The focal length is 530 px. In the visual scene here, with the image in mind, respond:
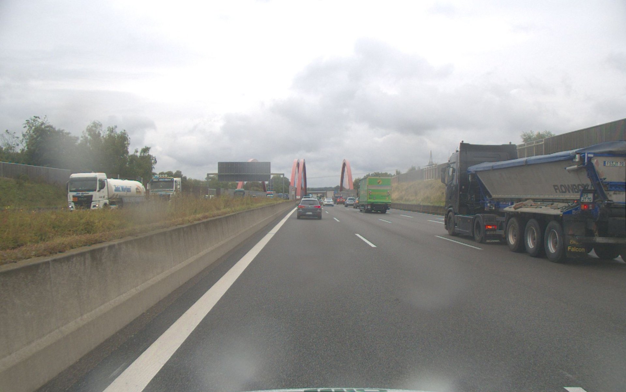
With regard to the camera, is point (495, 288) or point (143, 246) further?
point (495, 288)

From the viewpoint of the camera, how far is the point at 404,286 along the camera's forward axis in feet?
30.2

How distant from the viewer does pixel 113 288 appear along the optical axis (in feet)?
19.4

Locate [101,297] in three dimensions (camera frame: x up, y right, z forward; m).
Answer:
(-1.06, -2.29, 5.57)

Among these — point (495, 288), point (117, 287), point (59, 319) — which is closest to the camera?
point (59, 319)

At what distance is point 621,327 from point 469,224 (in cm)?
1482

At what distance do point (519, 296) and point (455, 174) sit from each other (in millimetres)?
15432

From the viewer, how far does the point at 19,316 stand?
398cm

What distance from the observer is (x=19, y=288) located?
408 cm

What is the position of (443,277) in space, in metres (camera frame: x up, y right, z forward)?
(-1.61, 2.49, 10.49)

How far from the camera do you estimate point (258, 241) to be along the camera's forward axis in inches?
712

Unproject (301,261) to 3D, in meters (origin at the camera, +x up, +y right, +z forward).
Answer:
(-1.57, -0.41, 12.70)

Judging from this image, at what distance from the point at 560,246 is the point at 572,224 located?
0.80m

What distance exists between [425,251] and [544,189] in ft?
12.5

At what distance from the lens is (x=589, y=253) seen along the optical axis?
12.1m

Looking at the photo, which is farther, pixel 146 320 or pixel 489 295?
pixel 489 295

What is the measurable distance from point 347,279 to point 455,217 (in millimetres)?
13799

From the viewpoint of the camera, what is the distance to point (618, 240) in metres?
11.6

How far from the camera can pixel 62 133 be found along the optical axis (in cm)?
7644

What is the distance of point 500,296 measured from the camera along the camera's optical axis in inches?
336

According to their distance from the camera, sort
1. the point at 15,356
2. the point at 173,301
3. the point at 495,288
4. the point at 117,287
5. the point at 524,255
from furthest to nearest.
the point at 524,255
the point at 495,288
the point at 173,301
the point at 117,287
the point at 15,356

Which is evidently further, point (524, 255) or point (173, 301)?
point (524, 255)

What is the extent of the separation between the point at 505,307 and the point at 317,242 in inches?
427
